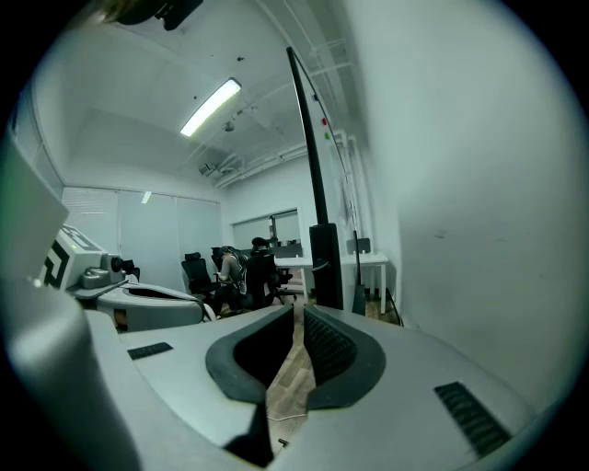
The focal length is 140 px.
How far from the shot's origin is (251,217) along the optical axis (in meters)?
3.433

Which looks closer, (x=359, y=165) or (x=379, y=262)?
(x=379, y=262)

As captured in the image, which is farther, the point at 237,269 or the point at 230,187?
the point at 230,187

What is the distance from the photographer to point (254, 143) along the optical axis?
302.8cm

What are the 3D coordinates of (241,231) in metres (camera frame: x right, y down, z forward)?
(-1.529, -0.110, 3.728)

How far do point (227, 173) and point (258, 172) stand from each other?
874mm

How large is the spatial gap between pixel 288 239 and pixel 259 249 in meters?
0.980

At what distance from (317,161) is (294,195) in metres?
2.819

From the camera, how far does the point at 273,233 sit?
127.84 inches

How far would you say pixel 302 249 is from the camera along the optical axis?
9.068 ft

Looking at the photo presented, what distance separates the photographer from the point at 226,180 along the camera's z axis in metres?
3.289

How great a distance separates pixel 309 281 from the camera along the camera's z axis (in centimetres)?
262.3

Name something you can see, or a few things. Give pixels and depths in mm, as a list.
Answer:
- black post (325,261): 184 mm

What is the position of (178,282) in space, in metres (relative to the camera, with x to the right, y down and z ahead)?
(-2.500, 1.008, 2.333)

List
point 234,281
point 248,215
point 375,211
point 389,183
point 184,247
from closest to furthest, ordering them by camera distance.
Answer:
point 389,183
point 234,281
point 375,211
point 184,247
point 248,215

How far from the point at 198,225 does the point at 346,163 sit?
11.785 ft

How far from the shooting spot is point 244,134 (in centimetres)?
274.5

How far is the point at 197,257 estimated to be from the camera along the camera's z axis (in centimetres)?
258.0
